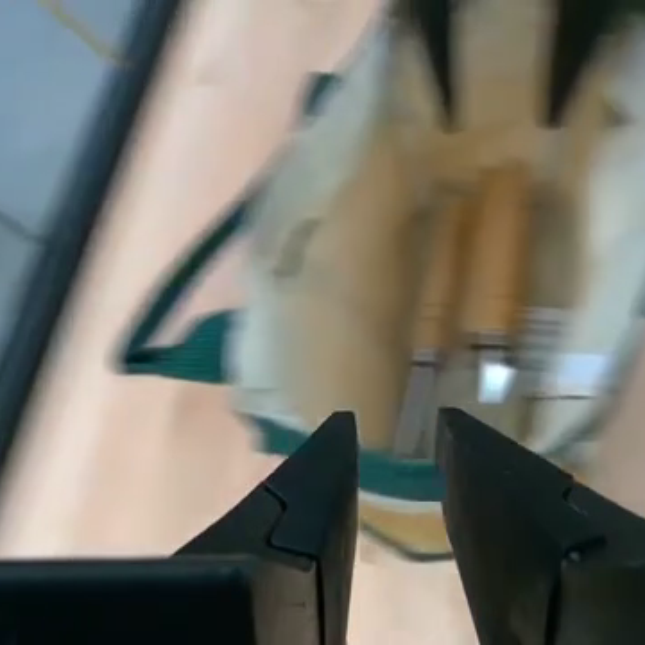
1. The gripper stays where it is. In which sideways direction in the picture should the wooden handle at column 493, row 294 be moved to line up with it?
Left
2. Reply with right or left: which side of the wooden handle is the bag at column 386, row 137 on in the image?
Left
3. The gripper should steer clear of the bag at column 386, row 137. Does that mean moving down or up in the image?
Down
